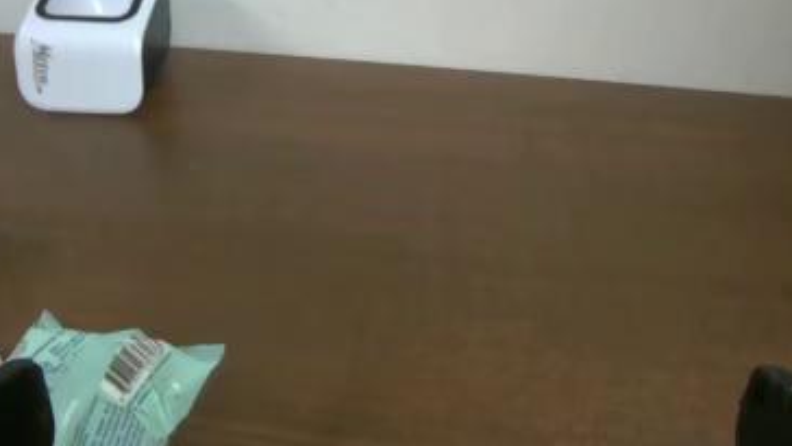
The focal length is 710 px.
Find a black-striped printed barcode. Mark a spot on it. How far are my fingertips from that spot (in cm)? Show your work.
Where the fingertips would meet: pixel (390, 400), depth ≈ 9.5 cm
Black-striped printed barcode: pixel (140, 357), depth ≈ 26.9 cm
Forward = object depth − fingertip depth = 26.9 − 9.5 = 17.4 cm
Right of the fingertips ≈ -9.6 cm
Down from the fingertips ≈ 4.8 cm
Total distance = √(forward² + right² + down²) = √(17.4² + (-9.6)² + 4.8²) = 20.4 cm
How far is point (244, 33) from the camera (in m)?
0.638
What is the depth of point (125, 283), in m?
0.365
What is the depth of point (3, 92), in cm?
54.6
